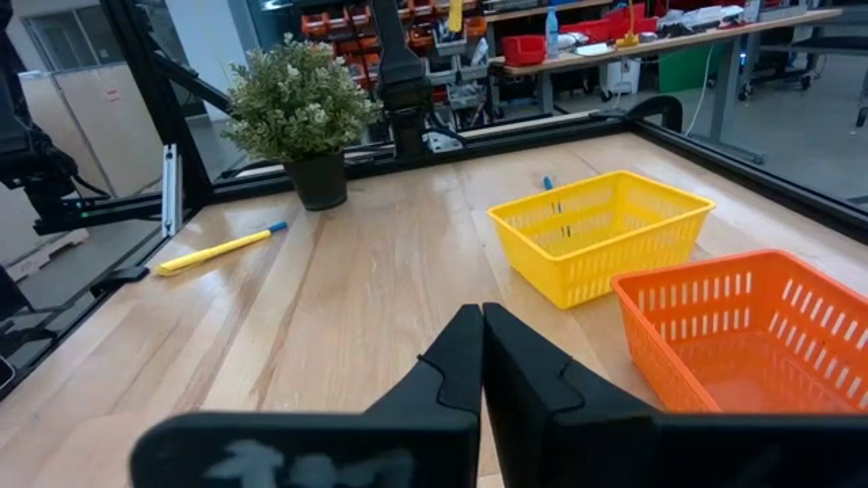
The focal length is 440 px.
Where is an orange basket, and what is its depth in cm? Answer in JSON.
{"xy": [746, 326], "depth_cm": 28.6}
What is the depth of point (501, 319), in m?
0.093
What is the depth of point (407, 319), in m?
0.366
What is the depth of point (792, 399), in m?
0.242
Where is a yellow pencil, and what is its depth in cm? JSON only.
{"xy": [172, 266], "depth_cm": 50.6}
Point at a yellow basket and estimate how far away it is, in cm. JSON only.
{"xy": [610, 225], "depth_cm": 43.5}
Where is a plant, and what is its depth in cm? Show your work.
Pixel: (303, 109)
Endpoints: (237, 145), (344, 64)
Apparent size = sqrt((344 - 237)^2 + (145 - 64)^2) = 134 px
Real size ≈ 17.1 cm
Distance = focal length * real size / apparent size = 440 * 17.1 / 134 = 56.1 cm
